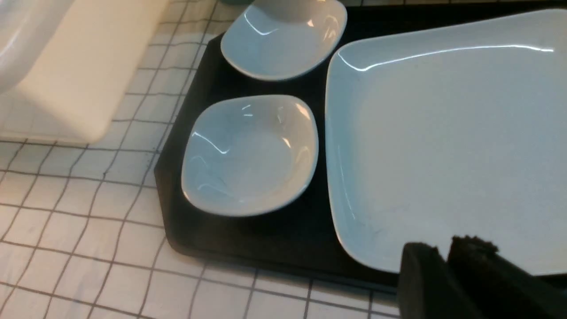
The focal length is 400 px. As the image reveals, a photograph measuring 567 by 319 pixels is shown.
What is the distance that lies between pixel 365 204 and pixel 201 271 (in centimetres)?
15.8

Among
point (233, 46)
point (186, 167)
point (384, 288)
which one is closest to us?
point (384, 288)

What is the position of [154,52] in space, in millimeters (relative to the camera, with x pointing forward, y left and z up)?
(519, 176, 148)

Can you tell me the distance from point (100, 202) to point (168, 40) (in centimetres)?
22.8

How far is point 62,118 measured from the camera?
1.381 feet

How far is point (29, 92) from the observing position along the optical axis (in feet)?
1.225

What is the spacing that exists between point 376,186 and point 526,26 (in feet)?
0.716

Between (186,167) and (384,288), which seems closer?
(384,288)

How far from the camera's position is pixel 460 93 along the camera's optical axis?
0.383m

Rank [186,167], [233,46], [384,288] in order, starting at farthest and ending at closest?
1. [233,46]
2. [186,167]
3. [384,288]

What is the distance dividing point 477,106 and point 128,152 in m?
0.363

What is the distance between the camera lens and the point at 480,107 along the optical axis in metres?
0.371

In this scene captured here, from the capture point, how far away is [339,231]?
329 mm

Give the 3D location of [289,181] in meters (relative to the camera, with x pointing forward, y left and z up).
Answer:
(0.381, 0.002, -0.014)

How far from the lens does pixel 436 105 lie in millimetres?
384

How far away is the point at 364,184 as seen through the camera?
362 mm

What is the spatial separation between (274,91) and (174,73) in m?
0.136

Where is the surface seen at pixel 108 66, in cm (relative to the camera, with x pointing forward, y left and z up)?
(45.6, 20.7, 11.4)

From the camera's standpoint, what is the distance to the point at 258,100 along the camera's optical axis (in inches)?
15.98

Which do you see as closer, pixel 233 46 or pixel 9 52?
pixel 9 52

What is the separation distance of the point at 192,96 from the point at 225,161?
80mm

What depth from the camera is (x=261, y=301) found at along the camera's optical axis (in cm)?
33.7

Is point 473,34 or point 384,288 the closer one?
point 384,288
